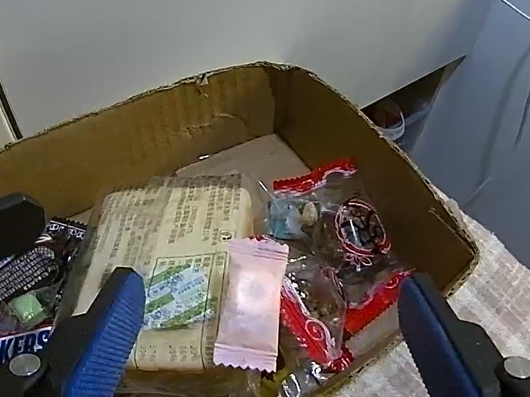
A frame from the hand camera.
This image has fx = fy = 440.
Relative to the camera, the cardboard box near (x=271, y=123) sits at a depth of 0.295 m.
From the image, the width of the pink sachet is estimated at 0.020 m.
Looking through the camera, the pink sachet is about 0.151 m away.
